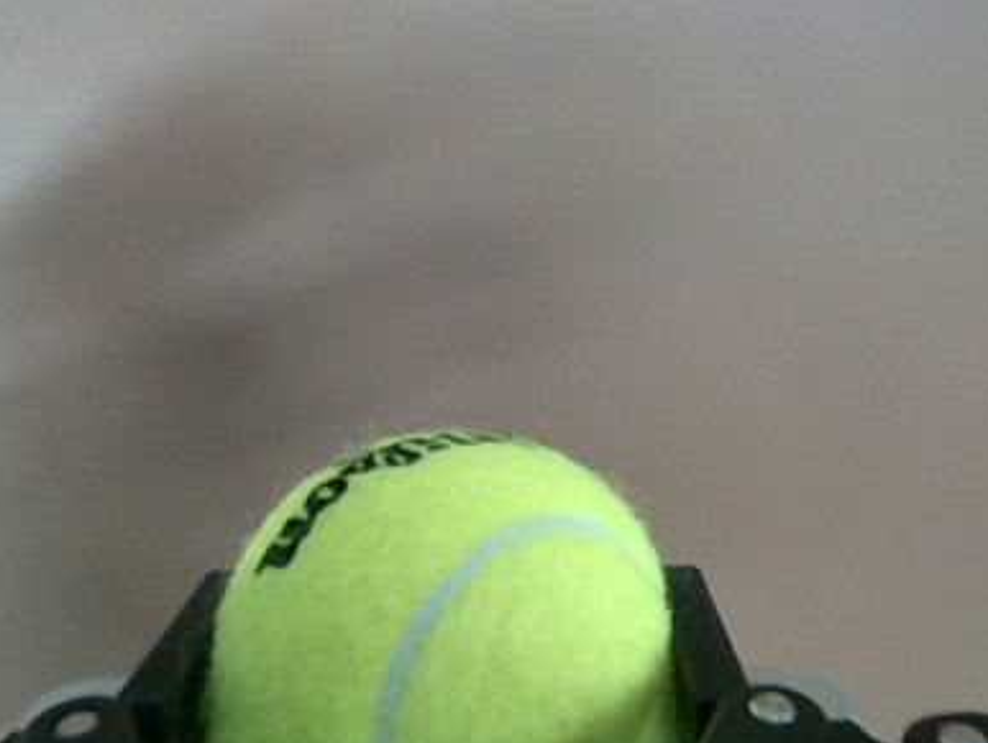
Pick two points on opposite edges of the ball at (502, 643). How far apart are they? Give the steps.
True size ≈ 6.1 cm
Edges: (213, 643), (669, 643)
Apparent size = 669 - 213 = 456 px
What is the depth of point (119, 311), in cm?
51.7
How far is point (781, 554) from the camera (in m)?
0.54
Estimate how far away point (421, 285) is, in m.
0.50
